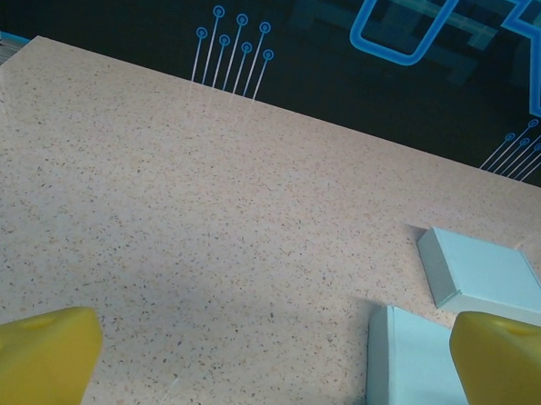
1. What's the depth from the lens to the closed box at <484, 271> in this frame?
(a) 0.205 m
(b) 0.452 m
b
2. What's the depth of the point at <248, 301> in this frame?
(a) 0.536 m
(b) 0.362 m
b
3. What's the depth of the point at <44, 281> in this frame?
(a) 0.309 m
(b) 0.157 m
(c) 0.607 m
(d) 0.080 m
a
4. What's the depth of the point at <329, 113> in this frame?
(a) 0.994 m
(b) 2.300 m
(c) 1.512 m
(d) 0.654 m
d
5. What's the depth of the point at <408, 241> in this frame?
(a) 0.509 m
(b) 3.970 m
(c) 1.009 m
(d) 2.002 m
a
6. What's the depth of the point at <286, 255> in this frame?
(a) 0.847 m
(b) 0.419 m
b
